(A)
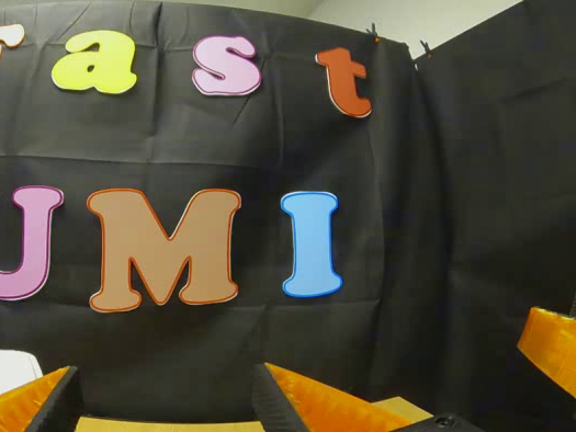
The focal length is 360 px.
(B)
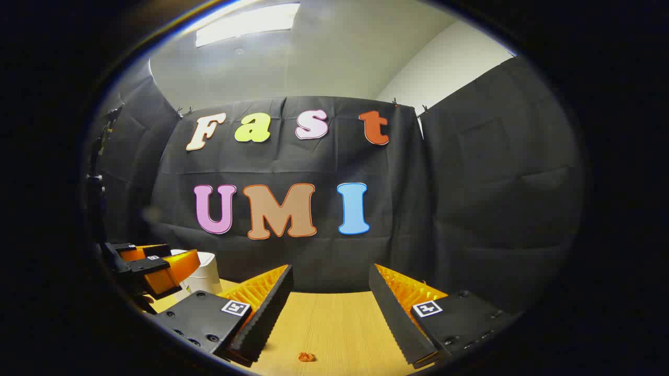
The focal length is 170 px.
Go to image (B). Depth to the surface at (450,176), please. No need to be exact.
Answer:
79 centimeters.
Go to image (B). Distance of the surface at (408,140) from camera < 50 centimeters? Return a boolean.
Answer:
False
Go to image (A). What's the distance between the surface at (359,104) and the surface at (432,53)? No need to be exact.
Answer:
32 centimeters.
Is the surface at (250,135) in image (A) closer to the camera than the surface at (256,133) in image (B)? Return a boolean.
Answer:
True
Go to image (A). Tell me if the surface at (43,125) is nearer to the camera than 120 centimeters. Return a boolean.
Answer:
True
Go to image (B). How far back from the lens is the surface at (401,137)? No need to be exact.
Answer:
94 centimeters.
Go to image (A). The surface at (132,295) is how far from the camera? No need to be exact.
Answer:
66 centimeters.
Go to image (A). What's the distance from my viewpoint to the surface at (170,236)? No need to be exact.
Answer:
71 centimeters.
